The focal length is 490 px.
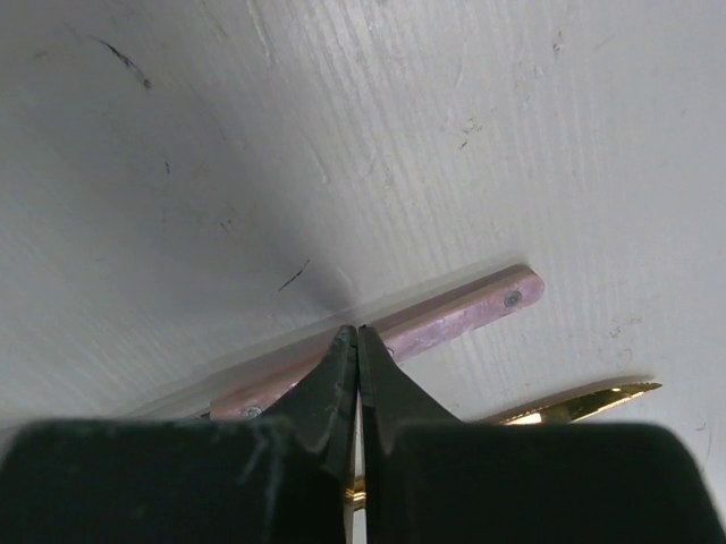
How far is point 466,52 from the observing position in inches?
4.89

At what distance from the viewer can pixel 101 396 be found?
0.151 m

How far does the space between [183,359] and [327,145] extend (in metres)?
0.080

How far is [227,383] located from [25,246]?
0.231ft

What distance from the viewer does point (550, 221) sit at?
158 mm

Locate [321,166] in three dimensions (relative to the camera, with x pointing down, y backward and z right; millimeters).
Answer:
(-28, -131, -11)

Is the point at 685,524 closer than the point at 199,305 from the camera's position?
Yes

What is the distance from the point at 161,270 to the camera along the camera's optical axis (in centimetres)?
13.5

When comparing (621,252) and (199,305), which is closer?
(199,305)

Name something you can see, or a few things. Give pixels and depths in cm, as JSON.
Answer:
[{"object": "spoon", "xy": [449, 319], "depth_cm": 16.1}]

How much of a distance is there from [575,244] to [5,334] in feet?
0.576

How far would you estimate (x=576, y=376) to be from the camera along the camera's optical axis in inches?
7.96

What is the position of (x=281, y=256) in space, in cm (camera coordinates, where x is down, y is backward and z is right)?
(-0.4, -14.2, -2.3)

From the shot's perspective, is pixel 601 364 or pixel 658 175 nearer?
pixel 658 175

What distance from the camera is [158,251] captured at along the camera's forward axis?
132mm

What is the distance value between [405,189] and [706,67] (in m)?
0.095

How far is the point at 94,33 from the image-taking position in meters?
0.104

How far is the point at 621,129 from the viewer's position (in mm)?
146
